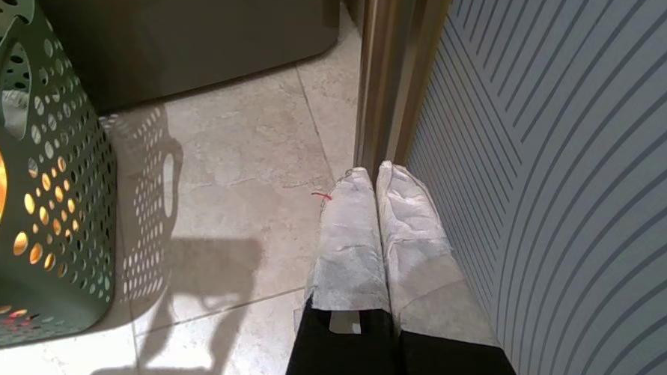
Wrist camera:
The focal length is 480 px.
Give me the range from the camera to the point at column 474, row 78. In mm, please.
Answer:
Close to 319 millimetres.
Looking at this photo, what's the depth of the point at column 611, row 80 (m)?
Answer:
The point at column 611, row 80 sits about 0.202 metres away.
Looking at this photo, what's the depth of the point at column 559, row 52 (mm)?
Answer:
The depth is 231 millimetres.
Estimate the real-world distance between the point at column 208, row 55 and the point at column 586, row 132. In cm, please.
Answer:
About 64.3 centimetres apart.
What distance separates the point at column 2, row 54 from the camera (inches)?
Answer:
About 17.8 inches.
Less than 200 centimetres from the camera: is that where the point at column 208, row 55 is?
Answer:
Yes
